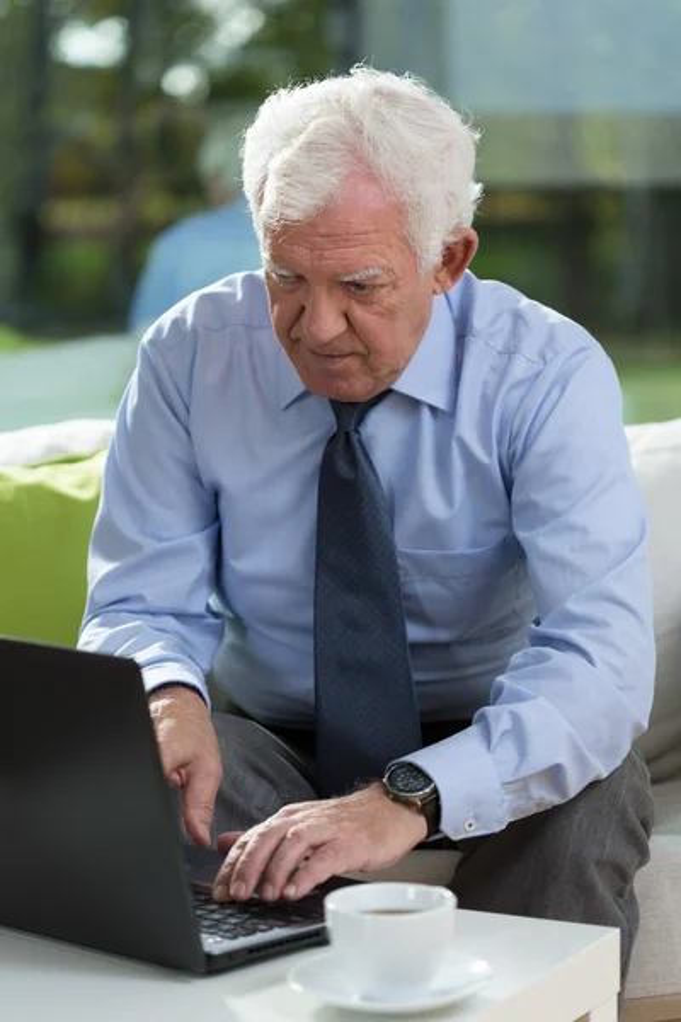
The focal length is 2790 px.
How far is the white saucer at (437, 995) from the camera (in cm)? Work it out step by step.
Edges: (287, 979), (486, 982)
True span ~ 14.5 cm
Span in the image = sqrt((486 - 287)**2 + (982 - 979)**2) = 199 px
Depth = focal length * true span / span in the image = 2790 * 14.5 / 199 = 203.3 cm
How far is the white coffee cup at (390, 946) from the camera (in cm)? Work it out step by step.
Edges: (327, 930), (454, 930)
True span ~ 9.1 cm
Span in the image = 454 - 327 = 127 px
Depth = focal length * true span / span in the image = 2790 * 9.1 / 127 = 199.9 cm
